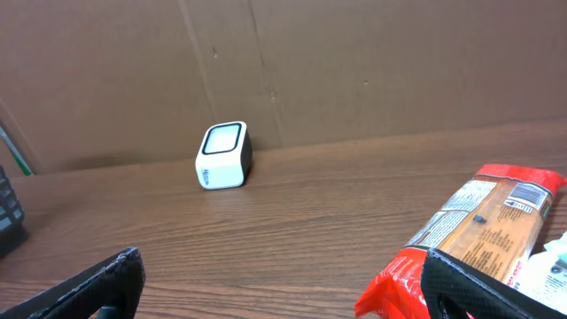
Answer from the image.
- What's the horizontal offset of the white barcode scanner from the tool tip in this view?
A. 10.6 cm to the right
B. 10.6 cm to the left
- B. 10.6 cm to the left
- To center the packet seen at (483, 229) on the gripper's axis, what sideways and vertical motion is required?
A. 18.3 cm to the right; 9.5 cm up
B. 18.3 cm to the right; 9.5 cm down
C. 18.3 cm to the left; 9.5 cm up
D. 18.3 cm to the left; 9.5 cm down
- B. 18.3 cm to the right; 9.5 cm down
